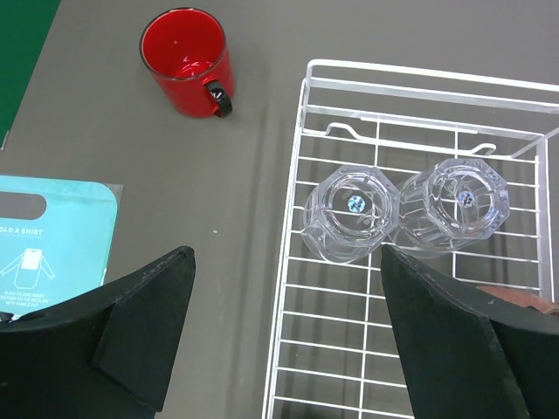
forward reach from the gripper tips to the red mug:
12 inches
range to the rack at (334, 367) from gripper tips:
10 inches
the red mug side relative to gripper (left/right):
left
